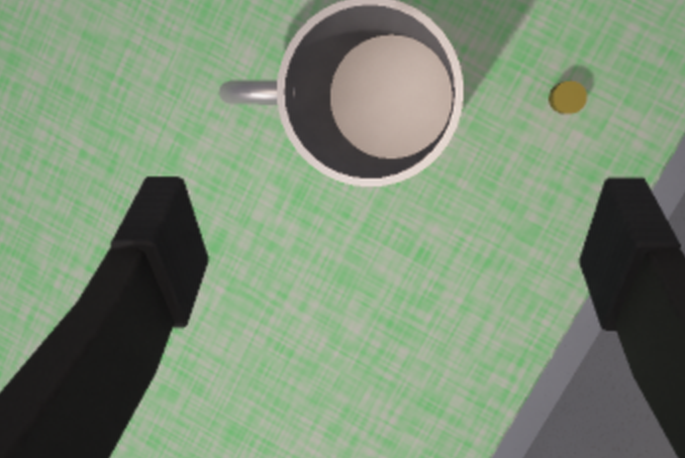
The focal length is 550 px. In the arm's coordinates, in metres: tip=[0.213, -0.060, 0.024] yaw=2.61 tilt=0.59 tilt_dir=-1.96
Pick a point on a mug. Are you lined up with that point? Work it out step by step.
Mug: pixel (365, 92)
Where the gripper would land: (416, 170)
Offset right in the picture: about -0.031 m
Offset up in the picture: about 0.031 m
Picture right, in the arm's axes = (cos(yaw), sin(yaw)) = (cos(2.61), sin(2.61)) = (-0.862, 0.507)
Picture up, in the arm's axes = (-sin(yaw), cos(yaw)) = (-0.507, -0.862)
Move = offset right * picture right + offset up * picture up = -0.031 * (-0.862, 0.507) + 0.031 * (-0.507, -0.862) = (0.011, -0.042) m
Target = tip + move = (0.213, -0.060) + (0.011, -0.042) = (0.224, -0.102) m
Length of the move = sqrt(0.011^2 + (-0.042)^2) = 0.043 m
Lined up (within 0.02 m)? 0.043 >= 0.02, so no
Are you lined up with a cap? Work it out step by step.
Cap: pixel (567, 98)
Where the gripper would land: (416, 170)
Offset right in the picture: about 0.069 m
Offset up in the picture: about 0.028 m
Picture right, in the arm's axes = (cos(yaw), sin(yaw)) = (cos(2.61), sin(2.61)) = (-0.862, 0.507)
Picture up, in the arm's axes = (-sin(yaw), cos(yaw)) = (-0.507, -0.862)
Move = offset right * picture right + offset up * picture up = 0.069 * (-0.862, 0.507) + 0.028 * (-0.507, -0.862) = (-0.074, 0.011) m
Target = tip + move = (0.213, -0.060) + (-0.074, 0.011) = (0.139, -0.049) m
Length of the move = sqrt((-0.074)^2 + 0.011^2) = 0.075 m
Lined up (within 0.02 m)? 0.075 >= 0.02, so no
